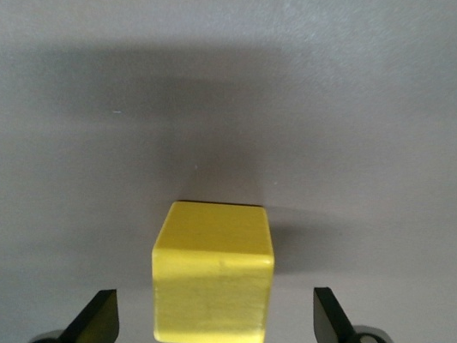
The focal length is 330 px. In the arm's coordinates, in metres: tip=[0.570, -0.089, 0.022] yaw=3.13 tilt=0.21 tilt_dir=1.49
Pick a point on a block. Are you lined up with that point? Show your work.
Block: at (212, 271)
Going straight down, the gripper lands at: (216, 294)
Gap right in the image: about 0.001 m
Gap up in the image: about 0.028 m
Image right, in the arm's axes = (cos(yaw), sin(yaw)) = (cos(3.13), sin(3.13)) = (-1.000, 0.012)
Image up, in the arm's axes = (-sin(yaw), cos(yaw)) = (-0.012, -1.000)
Move = gap right * image right + gap up * image up = 0.001 * (-1.000, 0.012) + 0.028 * (-0.012, -1.000) = (-0.001, -0.028) m
New position = tip + move = (0.570, -0.089) + (-0.001, -0.028) = (0.569, -0.117) m
Distance to move = sqrt((-0.001)^2 + (-0.028)^2) = 0.028 m
Lined up (within 0.02 m)? 0.028 >= 0.02, so no
